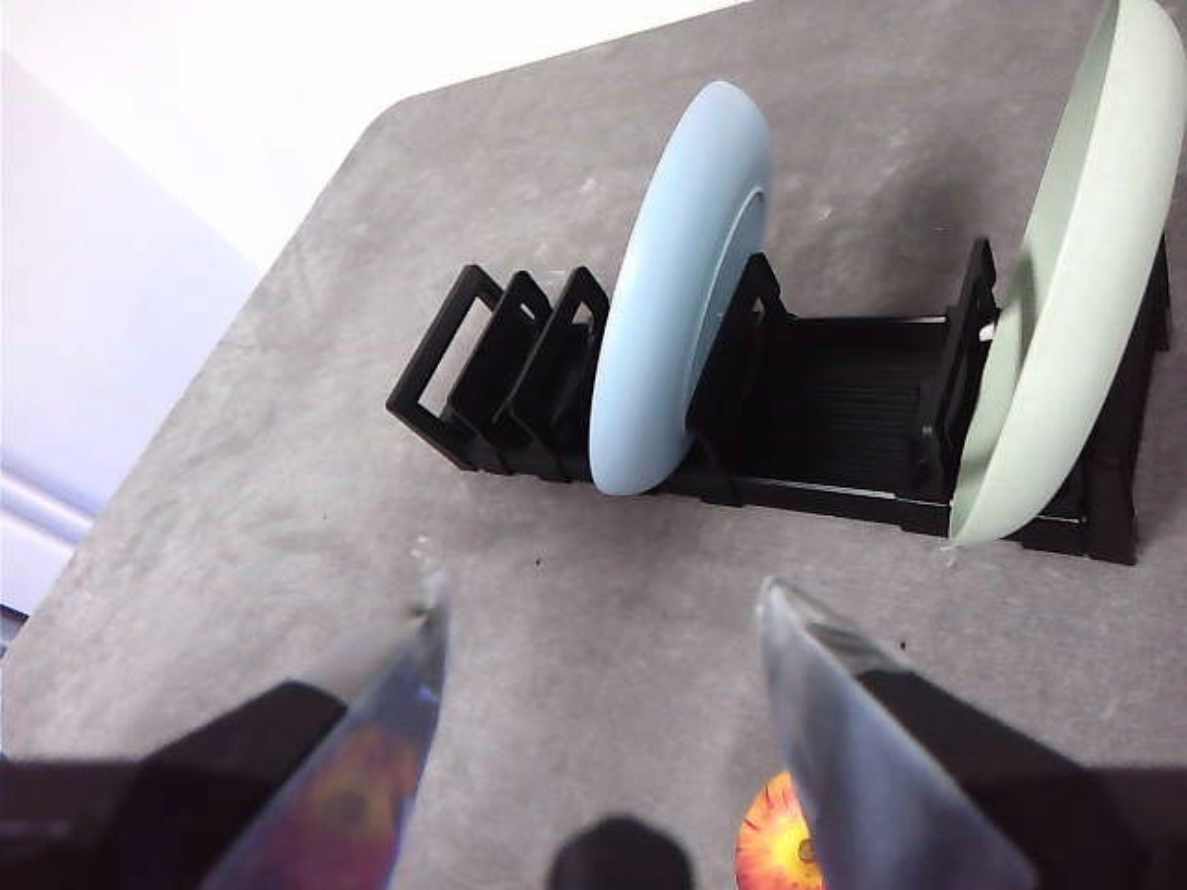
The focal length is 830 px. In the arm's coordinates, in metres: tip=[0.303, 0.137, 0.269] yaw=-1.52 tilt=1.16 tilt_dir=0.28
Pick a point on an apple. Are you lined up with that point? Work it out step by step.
Apple: at (779, 839)
Where the gripper would land if lowered vertically: below the image
Error right in the image ≈ -0.032 m
Error up in the image ≈ 0.023 m
Image right, in the arm's axes = (cos(yaw), sin(yaw)) = (cos(-1.52), sin(-1.52)) = (0.051, -0.999)
Image up, in the arm's axes = (-sin(yaw), cos(yaw)) = (0.999, 0.051)
Move = error right · image right + error up · image up = -0.032 · (0.051, -0.999) + 0.023 · (0.999, 0.051) = (0.021, 0.033) m
Goal = tip + move = (0.303, 0.137) + (0.021, 0.033) = (0.324, 0.170) m
Length of the move = √(0.021² + 0.033²) = 0.039 m
Lined up (within 0.02 m)? 0.039 ≥ 0.02, so no
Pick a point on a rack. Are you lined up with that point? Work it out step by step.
Rack: at (835, 418)
Where the gripper would land if lowered vertically: below the image
Error right in the image ≈ 0.016 m
Error up in the image ≈ 0.235 m
Image right, in the arm's axes = (cos(yaw), sin(yaw)) = (cos(-1.52), sin(-1.52)) = (0.051, -0.999)
Image up, in the arm's axes = (-sin(yaw), cos(yaw)) = (0.999, 0.051)
Move = error right · image right + error up · image up = 0.016 · (0.051, -0.999) + 0.235 · (0.999, 0.051) = (0.236, -0.004) m
Goal = tip + move = (0.303, 0.137) + (0.236, -0.004) = (0.539, 0.133) m
Length of the move = √(0.236² + (-0.004)²) = 0.236 m
Lined up (within 0.02 m)? 0.236 ≥ 0.02, so no
